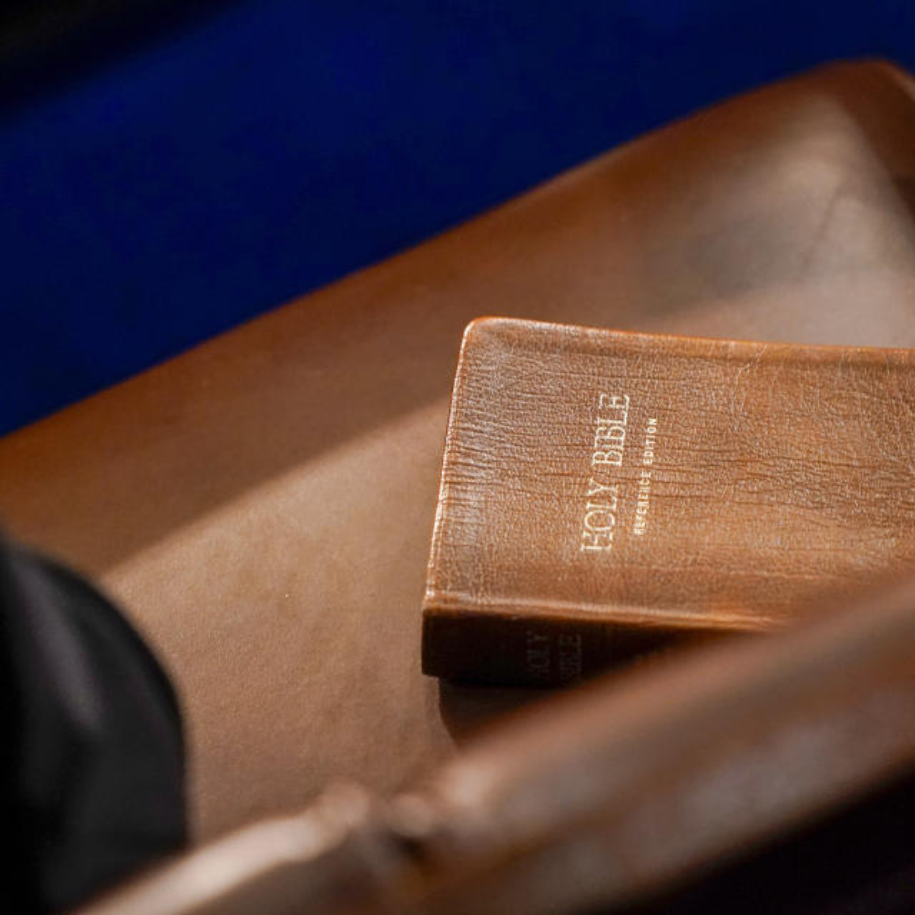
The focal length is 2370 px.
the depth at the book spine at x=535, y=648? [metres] 0.830 meters
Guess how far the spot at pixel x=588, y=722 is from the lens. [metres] 0.603 meters
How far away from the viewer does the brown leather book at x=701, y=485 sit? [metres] 0.850 meters
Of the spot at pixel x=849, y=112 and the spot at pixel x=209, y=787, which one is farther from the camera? the spot at pixel x=849, y=112
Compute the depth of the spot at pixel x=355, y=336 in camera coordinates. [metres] 0.959 meters
